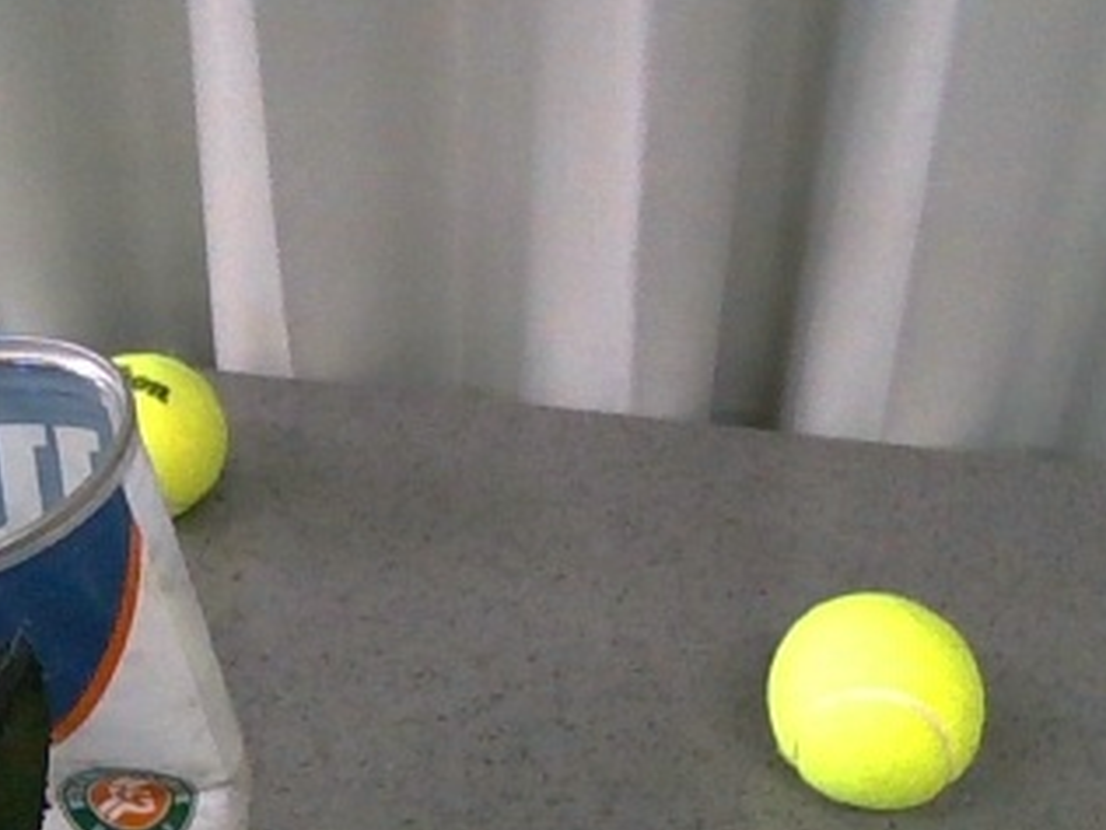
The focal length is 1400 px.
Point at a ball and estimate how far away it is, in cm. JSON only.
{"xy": [876, 698], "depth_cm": 42.4}
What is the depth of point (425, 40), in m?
0.611
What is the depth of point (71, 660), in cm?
23.0
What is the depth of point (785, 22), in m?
0.579
